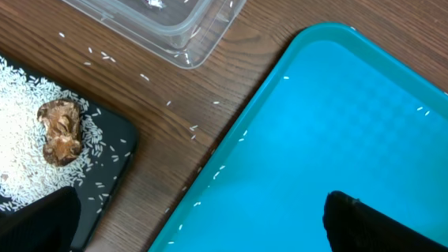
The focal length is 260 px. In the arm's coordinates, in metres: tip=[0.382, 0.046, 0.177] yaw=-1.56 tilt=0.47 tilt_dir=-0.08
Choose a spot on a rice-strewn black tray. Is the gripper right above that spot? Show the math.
Rice-strewn black tray: at (118, 129)
Spot straight below the gripper: (194, 144)
Error right in the image ≈ -0.080 m
Error up in the image ≈ 0.015 m
Image right, in the arm's axes = (cos(yaw), sin(yaw)) = (cos(-1.56), sin(-1.56)) = (0.011, -1.000)
Image up, in the arm's axes = (-sin(yaw), cos(yaw)) = (1.000, 0.011)
Move = error right * image right + error up * image up = -0.080 * (0.011, -1.000) + 0.015 * (1.000, 0.011) = (0.014, 0.080) m
Target = tip + move = (0.382, 0.046) + (0.014, 0.080) = (0.396, 0.126) m
Length of the move = sqrt(0.014^2 + 0.080^2) = 0.081 m
Lined up (within 0.02 m)? 0.081 >= 0.02, so no
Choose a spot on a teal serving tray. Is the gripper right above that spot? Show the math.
Teal serving tray: at (343, 128)
Spot straight below the gripper: (194, 144)
Error right in the image ≈ 0.163 m
Error up in the image ≈ 0.017 m
Image right, in the arm's axes = (cos(yaw), sin(yaw)) = (cos(-1.56), sin(-1.56)) = (0.011, -1.000)
Image up, in the arm's axes = (-sin(yaw), cos(yaw)) = (1.000, 0.011)
Move = error right * image right + error up * image up = 0.163 * (0.011, -1.000) + 0.017 * (1.000, 0.011) = (0.019, -0.163) m
Target = tip + move = (0.382, 0.046) + (0.019, -0.163) = (0.401, -0.117) m
Length of the move = sqrt(0.019^2 + (-0.163)^2) = 0.164 m
Lined up (within 0.02 m)? 0.164 >= 0.02, so no
